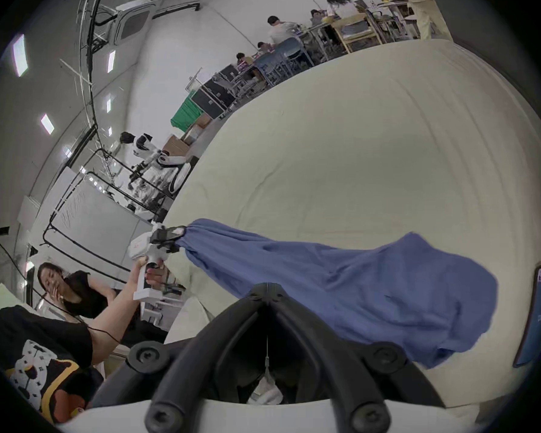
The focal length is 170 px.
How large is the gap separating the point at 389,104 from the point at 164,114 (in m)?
9.573

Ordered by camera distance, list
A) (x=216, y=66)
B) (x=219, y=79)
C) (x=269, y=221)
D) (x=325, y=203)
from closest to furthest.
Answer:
(x=325, y=203) → (x=269, y=221) → (x=219, y=79) → (x=216, y=66)

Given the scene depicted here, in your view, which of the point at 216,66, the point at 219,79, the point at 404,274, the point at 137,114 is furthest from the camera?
the point at 137,114

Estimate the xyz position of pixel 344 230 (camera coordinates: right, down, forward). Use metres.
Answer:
(0.130, 0.025, 0.287)

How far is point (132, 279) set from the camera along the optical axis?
38.1 centimetres

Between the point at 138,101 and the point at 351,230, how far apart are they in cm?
1007.1

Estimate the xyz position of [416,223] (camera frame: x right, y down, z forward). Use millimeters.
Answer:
(228, 12, 207)

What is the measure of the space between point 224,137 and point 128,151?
8.430 metres

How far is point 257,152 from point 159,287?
1.923 feet

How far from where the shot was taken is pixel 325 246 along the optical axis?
11.16 inches

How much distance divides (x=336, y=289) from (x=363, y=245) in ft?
0.278

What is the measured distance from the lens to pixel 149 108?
593.5 centimetres

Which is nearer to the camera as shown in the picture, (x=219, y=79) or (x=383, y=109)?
(x=383, y=109)

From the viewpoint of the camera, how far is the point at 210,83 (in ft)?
13.422

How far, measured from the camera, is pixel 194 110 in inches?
264.28

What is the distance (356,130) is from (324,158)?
12.1 cm

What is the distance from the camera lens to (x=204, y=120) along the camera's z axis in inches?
259.97

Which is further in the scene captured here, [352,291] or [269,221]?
[269,221]

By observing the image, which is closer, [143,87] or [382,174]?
[382,174]

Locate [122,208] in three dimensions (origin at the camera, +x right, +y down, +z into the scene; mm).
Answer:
(-1755, -84, 1550)

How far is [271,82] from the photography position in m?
3.252

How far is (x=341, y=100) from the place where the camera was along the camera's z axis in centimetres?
47.7

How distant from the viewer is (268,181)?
0.502 meters
